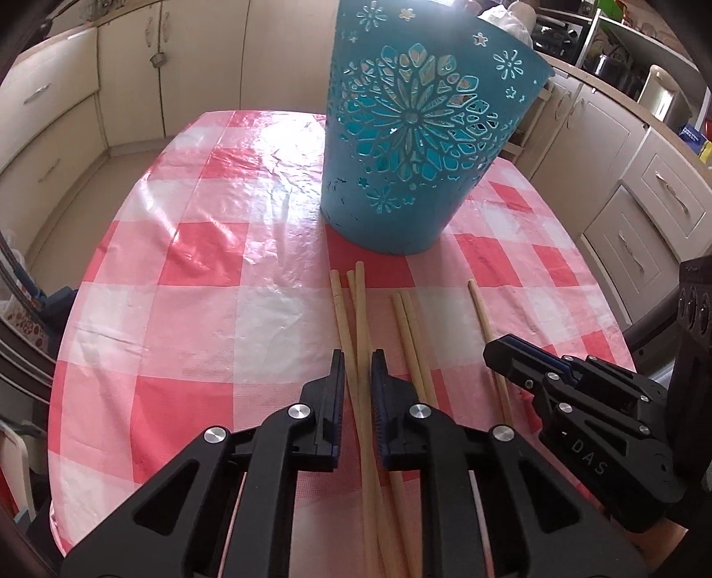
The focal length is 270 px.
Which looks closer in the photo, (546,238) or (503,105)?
(503,105)

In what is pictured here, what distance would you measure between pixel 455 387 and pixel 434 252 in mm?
105

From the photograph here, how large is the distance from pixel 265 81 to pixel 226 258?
1027 mm

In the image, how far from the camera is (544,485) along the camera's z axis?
0.043 meters

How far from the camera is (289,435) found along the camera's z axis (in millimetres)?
67

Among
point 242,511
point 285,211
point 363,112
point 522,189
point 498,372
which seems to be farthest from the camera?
point 522,189

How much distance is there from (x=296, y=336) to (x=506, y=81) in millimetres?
164

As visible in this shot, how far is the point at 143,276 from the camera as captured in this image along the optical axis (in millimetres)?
135

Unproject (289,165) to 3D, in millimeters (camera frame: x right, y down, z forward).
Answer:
(-60, -115, 232)

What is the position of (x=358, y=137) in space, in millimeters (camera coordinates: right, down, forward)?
(2, -80, 130)

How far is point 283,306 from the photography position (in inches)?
5.88

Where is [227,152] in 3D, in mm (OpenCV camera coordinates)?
(-125, -134, 226)

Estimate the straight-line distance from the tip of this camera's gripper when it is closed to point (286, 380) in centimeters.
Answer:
3.4

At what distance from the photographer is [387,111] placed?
0.358 feet

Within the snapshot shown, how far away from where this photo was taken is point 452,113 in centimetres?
10.0

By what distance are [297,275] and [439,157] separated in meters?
0.106

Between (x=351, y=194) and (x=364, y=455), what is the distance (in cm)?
14.4

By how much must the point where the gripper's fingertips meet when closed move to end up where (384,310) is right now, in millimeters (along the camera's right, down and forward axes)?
(19, -22, 33)

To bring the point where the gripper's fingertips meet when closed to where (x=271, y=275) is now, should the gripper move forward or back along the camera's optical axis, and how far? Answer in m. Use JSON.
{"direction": "forward", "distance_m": 0.029}

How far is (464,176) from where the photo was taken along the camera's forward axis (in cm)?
13.6

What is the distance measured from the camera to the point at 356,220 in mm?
174

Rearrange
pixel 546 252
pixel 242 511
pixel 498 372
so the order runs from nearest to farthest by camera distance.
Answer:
pixel 242 511 < pixel 498 372 < pixel 546 252

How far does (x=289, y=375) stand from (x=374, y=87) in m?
0.145

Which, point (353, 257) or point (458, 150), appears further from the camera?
point (353, 257)

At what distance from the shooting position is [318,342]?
14.2 centimetres

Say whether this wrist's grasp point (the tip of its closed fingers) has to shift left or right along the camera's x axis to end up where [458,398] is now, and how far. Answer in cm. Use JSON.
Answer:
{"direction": "right", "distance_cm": 5.9}

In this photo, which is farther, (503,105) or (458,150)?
(458,150)
